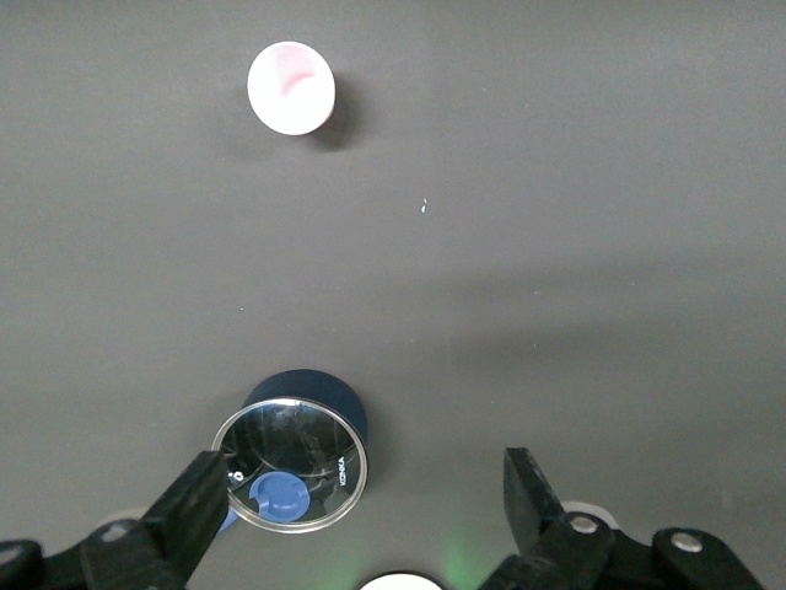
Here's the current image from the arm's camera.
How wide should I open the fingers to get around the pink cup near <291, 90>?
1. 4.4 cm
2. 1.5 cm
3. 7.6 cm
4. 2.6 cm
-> 3.
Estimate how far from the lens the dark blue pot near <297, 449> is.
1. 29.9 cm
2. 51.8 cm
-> 2.
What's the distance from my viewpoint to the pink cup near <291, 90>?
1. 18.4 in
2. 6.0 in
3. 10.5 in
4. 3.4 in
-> 1.
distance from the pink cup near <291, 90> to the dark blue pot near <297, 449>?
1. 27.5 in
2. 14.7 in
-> 2.
